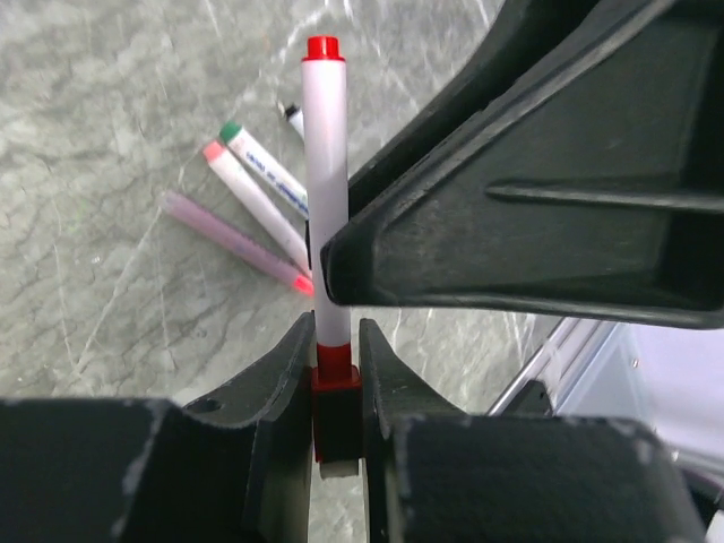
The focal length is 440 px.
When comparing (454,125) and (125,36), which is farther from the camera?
(125,36)

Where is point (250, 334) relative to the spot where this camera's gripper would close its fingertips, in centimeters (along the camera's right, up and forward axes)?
(-5.5, -1.5, 9.5)

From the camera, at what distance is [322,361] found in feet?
0.370

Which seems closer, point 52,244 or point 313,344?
point 313,344

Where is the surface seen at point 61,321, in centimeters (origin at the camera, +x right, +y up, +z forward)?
(-13.1, -2.1, 19.2)

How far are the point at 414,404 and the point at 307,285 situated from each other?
18.6 cm

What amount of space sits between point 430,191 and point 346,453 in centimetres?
6.9

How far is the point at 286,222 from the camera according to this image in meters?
0.247

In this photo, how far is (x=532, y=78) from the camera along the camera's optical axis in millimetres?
81

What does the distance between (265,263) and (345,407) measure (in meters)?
0.147

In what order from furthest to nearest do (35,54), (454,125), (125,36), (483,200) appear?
(125,36) > (35,54) > (454,125) > (483,200)

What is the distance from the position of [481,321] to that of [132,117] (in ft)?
0.931

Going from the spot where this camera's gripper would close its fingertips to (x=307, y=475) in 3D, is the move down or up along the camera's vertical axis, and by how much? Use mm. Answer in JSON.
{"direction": "down", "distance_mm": 31}

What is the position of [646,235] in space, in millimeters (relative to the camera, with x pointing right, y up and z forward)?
(60, 8, 93)

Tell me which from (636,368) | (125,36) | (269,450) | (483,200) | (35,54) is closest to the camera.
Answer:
(269,450)

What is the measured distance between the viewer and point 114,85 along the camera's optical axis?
8.04 inches

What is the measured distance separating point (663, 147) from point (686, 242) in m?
0.021

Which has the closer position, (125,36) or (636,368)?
(125,36)

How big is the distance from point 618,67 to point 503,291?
4.6 centimetres

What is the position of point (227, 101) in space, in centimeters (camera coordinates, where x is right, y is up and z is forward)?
(-7.1, 9.3, 23.6)

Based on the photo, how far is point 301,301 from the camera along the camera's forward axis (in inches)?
10.38

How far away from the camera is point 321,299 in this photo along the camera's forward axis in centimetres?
10.8

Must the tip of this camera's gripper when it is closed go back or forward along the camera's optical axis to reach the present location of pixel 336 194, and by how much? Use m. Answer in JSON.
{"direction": "back", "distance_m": 0.050}

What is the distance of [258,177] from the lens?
0.808 ft

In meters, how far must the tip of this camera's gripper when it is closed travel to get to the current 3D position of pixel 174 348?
0.114

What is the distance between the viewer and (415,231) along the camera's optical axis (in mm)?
82

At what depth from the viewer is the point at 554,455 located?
0.032 metres
